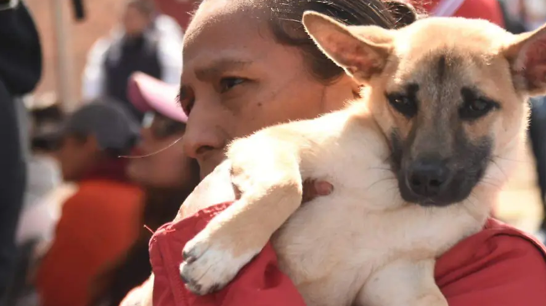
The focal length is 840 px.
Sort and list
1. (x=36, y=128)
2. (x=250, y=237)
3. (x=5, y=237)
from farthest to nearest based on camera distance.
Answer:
1. (x=36, y=128)
2. (x=5, y=237)
3. (x=250, y=237)

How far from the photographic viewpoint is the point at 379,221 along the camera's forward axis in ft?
6.29

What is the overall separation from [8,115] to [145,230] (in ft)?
4.37

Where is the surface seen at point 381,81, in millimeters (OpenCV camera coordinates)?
(292, -192, 2258)

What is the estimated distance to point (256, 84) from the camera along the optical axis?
204 cm

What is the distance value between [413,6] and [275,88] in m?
0.92

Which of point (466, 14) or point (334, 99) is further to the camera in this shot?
point (466, 14)

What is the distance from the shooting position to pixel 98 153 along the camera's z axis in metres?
5.71

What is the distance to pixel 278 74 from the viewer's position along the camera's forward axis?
6.73 ft

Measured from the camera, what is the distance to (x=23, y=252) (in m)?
6.06

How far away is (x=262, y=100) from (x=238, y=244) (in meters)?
0.44

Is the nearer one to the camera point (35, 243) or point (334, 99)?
point (334, 99)

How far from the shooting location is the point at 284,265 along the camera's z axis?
1887mm

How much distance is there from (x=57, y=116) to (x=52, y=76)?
8.13 metres

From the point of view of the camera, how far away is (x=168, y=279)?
1.75 meters

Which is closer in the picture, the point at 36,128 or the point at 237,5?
the point at 237,5

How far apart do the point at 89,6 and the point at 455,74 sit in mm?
14100

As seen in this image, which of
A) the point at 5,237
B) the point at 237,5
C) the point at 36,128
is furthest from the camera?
the point at 36,128

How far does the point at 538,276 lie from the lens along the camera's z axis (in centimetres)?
177

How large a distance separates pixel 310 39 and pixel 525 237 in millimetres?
732

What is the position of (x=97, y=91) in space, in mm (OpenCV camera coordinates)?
(-1824, -641, 8808)

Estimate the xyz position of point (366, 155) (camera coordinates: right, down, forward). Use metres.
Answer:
(0.23, 0.01, 2.02)

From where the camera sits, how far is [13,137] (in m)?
3.04
